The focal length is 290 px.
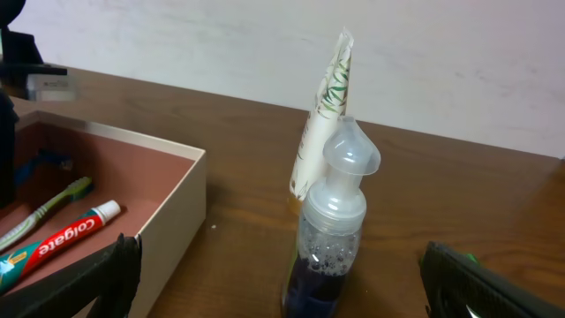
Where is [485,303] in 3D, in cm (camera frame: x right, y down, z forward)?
(4.7, 3.3, 6.5)

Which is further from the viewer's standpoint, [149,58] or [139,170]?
[149,58]

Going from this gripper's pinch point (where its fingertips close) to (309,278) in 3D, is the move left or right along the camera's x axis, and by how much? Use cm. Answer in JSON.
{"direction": "right", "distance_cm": 2.0}

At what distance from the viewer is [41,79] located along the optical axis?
23.1 cm

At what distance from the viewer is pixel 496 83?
50.7 cm

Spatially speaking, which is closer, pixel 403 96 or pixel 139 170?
pixel 139 170

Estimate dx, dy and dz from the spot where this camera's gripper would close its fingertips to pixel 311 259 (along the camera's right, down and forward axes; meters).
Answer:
(0.020, 0.029, 0.087)

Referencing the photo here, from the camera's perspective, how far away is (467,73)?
1.658ft

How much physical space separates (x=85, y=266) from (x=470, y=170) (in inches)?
22.30

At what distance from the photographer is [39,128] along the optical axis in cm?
28.9

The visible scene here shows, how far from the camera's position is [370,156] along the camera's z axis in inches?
6.68

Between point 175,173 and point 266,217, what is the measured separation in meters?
0.12

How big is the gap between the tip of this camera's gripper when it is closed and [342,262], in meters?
0.10

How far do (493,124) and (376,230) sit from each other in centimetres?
39.2

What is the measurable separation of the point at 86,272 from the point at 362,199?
0.15 meters

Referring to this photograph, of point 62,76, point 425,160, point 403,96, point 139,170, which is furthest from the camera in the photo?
point 403,96

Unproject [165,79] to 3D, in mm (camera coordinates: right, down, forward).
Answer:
(-238, -162, 595)

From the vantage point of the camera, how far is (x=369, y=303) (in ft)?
0.87

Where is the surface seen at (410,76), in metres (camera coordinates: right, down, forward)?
(0.238, -0.149, 0.522)

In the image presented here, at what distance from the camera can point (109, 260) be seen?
0.08 m

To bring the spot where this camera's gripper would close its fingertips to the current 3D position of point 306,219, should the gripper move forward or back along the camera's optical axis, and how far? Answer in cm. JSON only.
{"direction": "forward", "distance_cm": 9.0}

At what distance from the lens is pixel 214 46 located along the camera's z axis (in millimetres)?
542

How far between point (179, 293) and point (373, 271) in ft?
0.63

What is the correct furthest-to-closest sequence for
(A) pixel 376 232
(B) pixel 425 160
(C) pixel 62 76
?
(B) pixel 425 160 → (A) pixel 376 232 → (C) pixel 62 76

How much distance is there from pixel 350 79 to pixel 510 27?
25.9cm

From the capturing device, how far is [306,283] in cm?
19.0

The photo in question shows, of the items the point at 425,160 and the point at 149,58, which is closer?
the point at 425,160
